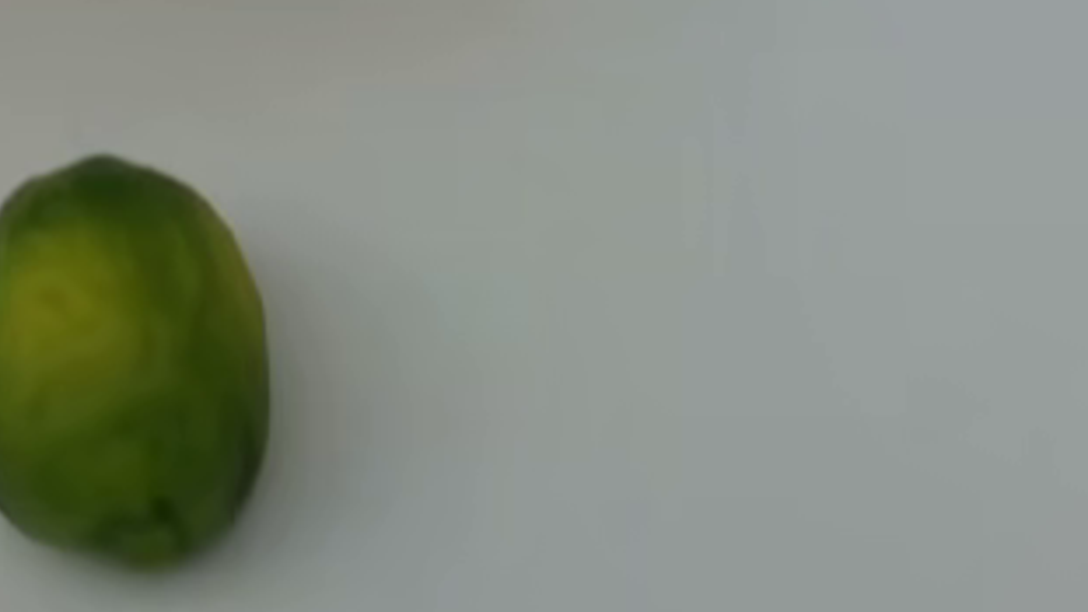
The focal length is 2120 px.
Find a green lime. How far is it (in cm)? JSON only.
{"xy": [113, 365], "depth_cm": 37.2}
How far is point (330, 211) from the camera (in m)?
0.471
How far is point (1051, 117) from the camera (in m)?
0.492
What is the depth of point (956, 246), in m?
0.468
